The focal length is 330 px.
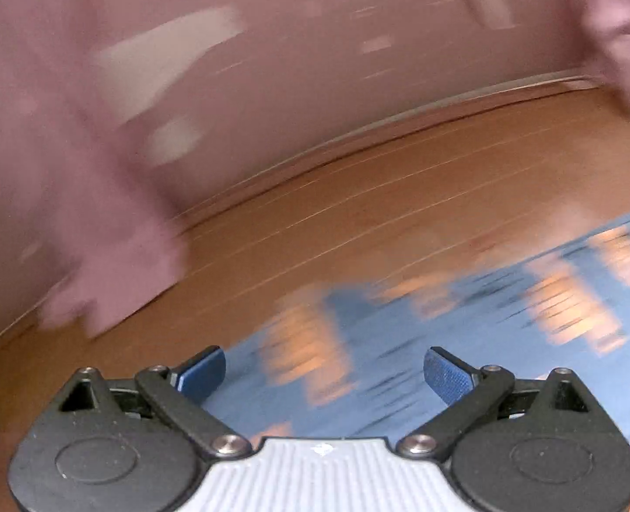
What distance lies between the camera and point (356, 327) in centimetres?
24.0

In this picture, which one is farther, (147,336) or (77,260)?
(77,260)

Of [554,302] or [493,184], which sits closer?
[554,302]

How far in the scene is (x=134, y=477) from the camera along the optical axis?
0.132 ft

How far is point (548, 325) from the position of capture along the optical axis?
0.187 metres

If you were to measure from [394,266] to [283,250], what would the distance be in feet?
0.390

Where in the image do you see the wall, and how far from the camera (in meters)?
(299, 98), 0.469 meters

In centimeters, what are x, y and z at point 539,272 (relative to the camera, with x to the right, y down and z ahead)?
(18.3, 1.2, 22.0)

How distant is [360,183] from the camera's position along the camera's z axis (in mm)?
378

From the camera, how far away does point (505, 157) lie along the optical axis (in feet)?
1.109

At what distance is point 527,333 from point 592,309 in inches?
2.54

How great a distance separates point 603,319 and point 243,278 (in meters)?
0.331

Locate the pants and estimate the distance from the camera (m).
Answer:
[452,339], 0.209 m

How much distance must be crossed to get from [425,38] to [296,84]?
241 mm

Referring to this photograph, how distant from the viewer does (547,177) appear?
0.293m

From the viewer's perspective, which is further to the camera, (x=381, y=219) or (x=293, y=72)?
(x=293, y=72)

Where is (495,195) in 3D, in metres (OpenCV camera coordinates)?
(0.187, -0.065, 0.298)

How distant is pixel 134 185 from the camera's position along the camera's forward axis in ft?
1.357

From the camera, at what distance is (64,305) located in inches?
15.42
